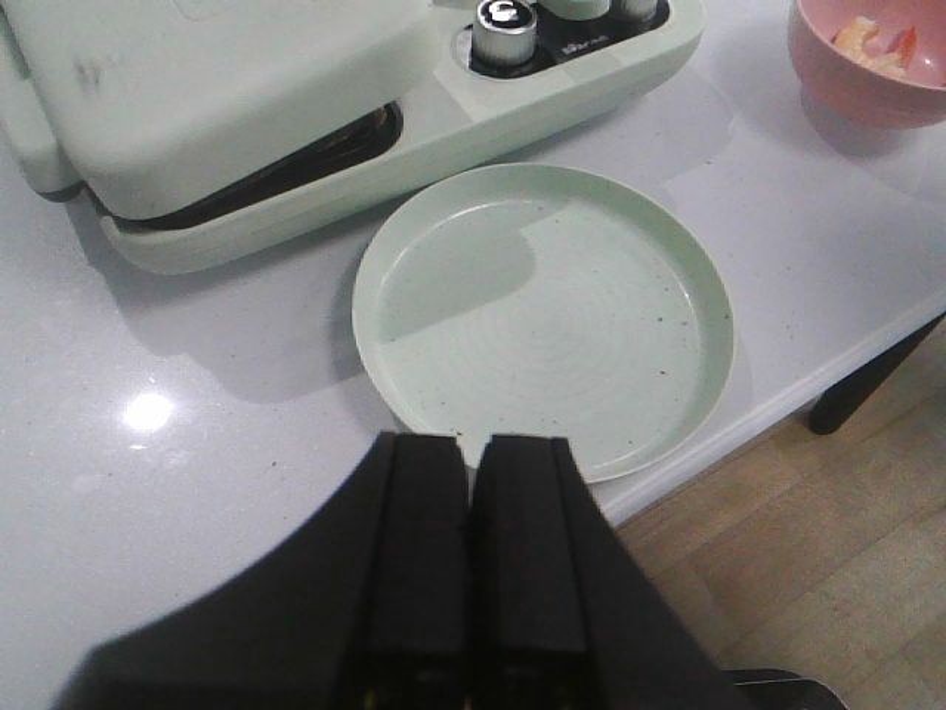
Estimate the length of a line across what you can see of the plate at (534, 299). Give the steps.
Actual span: about 18.3 cm
Edges: (353, 298), (733, 341)
Span in the image = sqrt((733 - 353)^2 + (341 - 298)^2) = 382 px
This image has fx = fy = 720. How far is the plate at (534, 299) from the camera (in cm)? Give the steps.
Depth = focal length * actual span / span in the image = 720 * 18.3 / 382 = 34.5 cm
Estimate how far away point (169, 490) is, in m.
0.31
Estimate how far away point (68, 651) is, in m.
0.28
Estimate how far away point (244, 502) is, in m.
0.31
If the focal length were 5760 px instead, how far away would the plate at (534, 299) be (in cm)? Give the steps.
Depth = focal length * actual span / span in the image = 5760 * 18.3 / 382 = 275.9 cm
